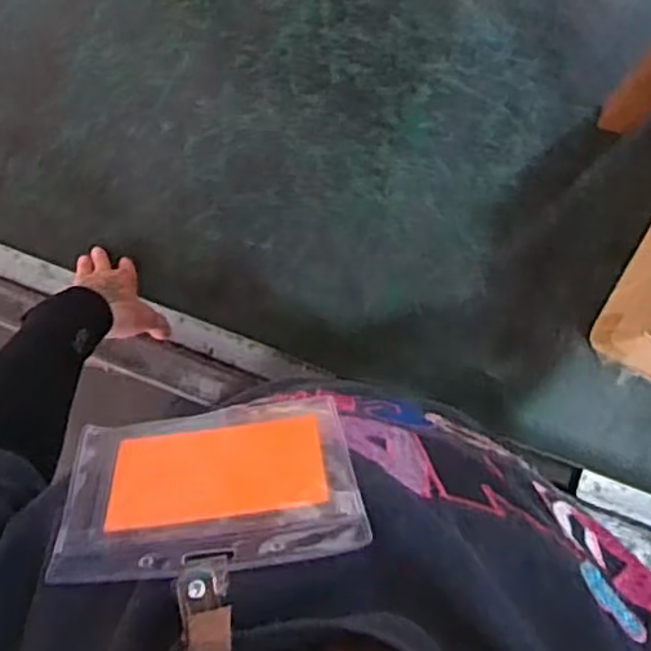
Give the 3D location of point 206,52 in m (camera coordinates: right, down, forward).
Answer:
(-0.134, -0.308, 0.820)

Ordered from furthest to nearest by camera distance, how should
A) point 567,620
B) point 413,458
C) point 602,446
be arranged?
point 602,446, point 413,458, point 567,620

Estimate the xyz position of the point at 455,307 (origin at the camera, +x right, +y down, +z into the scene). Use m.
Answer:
(0.133, -0.020, 0.790)

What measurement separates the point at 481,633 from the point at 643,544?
1.975 feet

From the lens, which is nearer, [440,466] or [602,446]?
[440,466]

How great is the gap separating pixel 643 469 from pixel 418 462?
0.532 meters

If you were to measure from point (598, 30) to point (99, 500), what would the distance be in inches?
29.86

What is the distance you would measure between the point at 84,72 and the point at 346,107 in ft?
0.975

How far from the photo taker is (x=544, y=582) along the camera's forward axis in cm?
27.1

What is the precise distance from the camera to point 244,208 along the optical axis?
0.804 m

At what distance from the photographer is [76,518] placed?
0.840 ft

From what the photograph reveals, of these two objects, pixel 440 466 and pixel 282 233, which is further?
pixel 282 233

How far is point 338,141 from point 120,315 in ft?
1.031

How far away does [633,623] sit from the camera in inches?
11.30

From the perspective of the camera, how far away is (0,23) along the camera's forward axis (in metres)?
0.814

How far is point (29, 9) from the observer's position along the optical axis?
0.814 metres

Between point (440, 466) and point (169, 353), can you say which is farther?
point (169, 353)

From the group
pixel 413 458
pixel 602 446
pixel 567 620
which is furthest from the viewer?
pixel 602 446

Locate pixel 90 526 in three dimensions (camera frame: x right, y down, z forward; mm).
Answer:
(-79, 67, 252)

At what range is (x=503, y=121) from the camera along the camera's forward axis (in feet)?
2.636

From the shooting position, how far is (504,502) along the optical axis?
12.14 inches

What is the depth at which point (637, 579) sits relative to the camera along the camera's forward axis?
31.4 centimetres

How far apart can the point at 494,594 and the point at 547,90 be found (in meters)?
0.670
